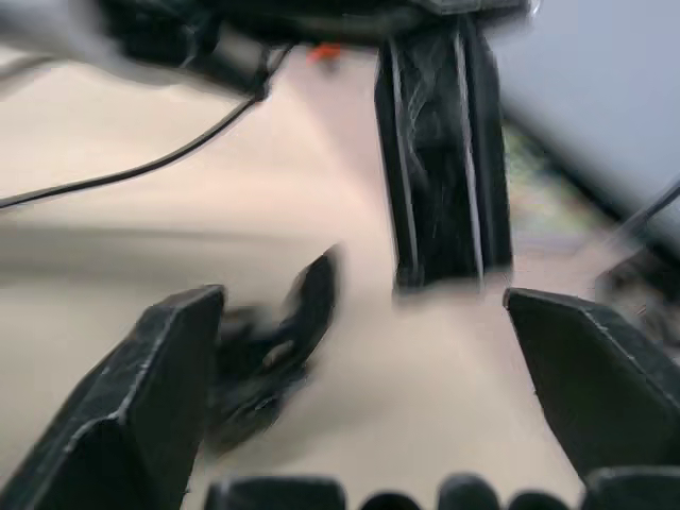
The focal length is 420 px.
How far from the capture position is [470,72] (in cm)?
11.1

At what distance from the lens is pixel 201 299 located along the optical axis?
0.089 metres

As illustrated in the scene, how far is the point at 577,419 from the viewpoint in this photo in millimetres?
76

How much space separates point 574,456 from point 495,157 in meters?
0.075

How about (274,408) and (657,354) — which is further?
(274,408)

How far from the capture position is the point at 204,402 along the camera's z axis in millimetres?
82

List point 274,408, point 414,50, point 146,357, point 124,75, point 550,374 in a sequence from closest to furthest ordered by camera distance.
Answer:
point 146,357 < point 550,374 < point 414,50 < point 124,75 < point 274,408

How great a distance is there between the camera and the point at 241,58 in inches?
5.48

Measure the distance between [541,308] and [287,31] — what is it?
4.34 inches

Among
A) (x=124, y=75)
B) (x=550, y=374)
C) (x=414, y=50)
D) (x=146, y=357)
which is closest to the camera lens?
(x=146, y=357)

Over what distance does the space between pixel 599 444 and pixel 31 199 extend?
0.346m

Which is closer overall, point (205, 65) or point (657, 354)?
point (657, 354)

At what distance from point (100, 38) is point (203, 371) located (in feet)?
0.398

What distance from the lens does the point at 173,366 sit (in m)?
0.070

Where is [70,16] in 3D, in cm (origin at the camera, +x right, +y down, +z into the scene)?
(-9.2, -8.0, 13.6)

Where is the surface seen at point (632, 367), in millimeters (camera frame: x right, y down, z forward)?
(44, 17, 64)

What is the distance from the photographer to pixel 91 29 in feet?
0.445

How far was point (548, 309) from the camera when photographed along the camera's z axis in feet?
0.284

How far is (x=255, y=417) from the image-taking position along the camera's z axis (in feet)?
0.599

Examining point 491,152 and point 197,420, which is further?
point 491,152

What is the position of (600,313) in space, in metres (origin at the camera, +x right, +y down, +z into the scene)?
(0.045, 0.010, 0.074)
